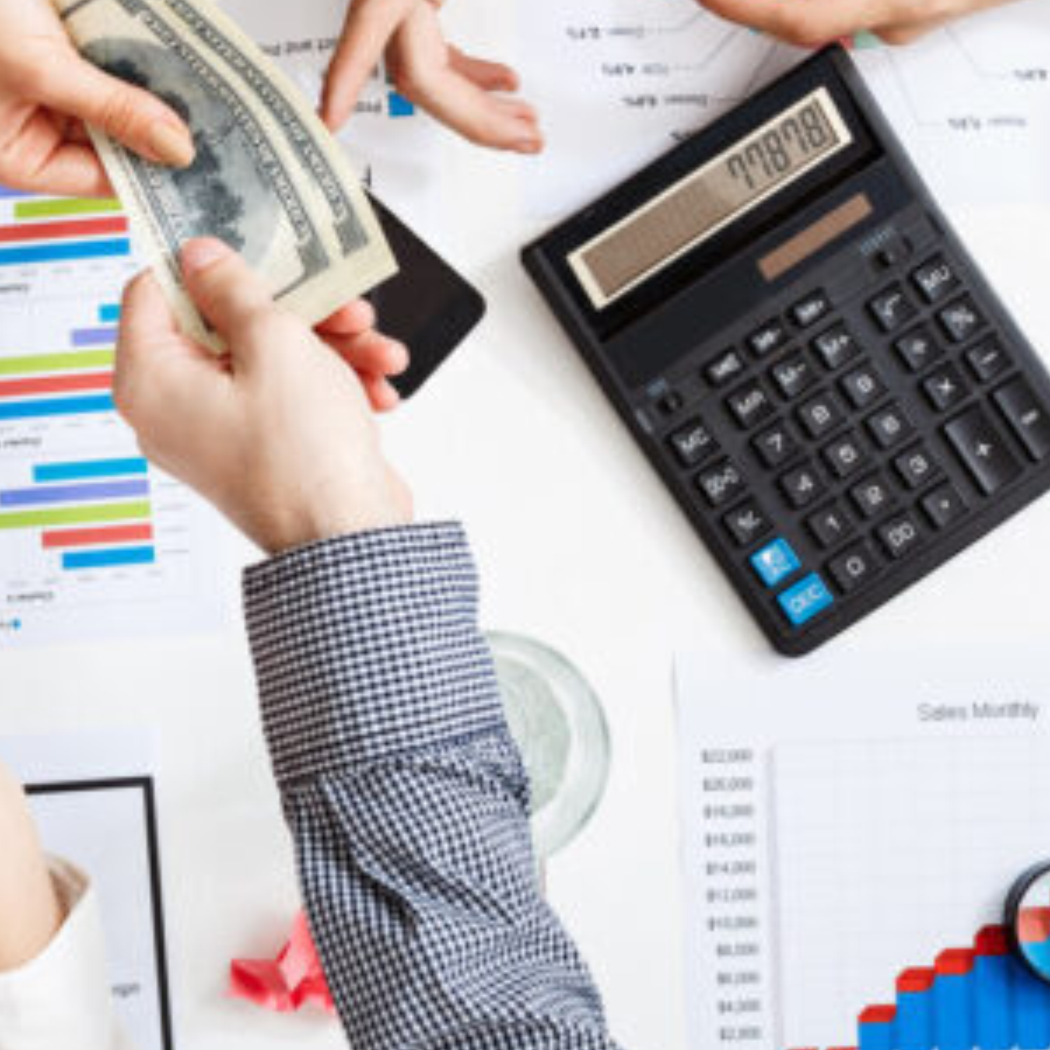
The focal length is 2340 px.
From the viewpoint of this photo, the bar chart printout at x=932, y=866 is 92.8 cm away.
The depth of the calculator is 91.4 cm.
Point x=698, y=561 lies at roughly 92.9 cm from the camera.
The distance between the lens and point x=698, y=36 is 92.8 cm.
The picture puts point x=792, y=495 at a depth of 91.5 cm.
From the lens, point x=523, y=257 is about 92.1 cm away.
